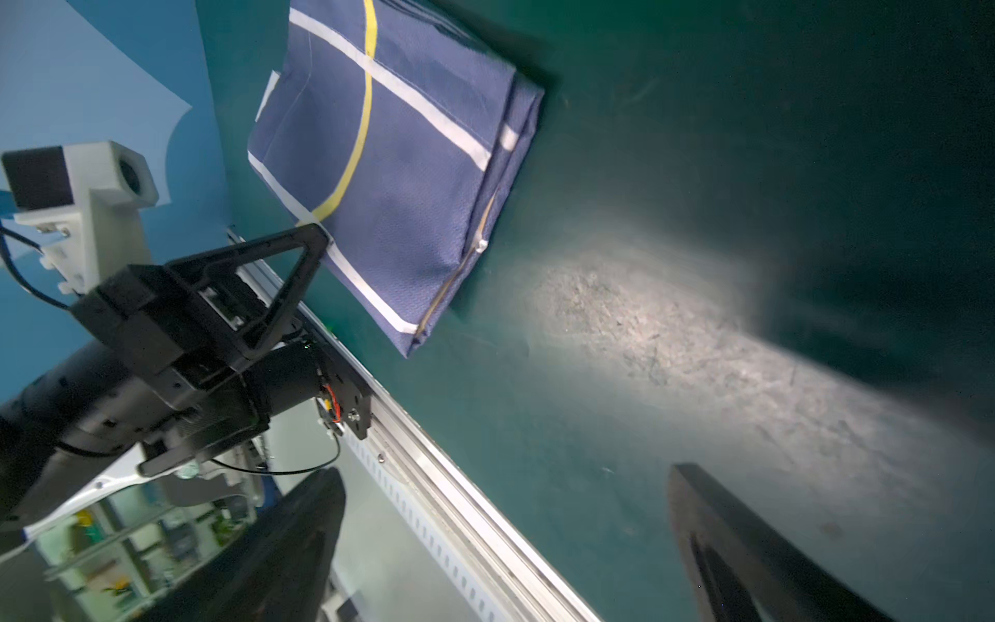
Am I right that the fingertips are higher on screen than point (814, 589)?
Yes.
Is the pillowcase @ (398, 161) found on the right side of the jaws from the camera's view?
No.
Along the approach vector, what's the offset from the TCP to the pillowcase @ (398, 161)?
5.9 in.
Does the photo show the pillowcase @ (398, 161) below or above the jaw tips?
Above.
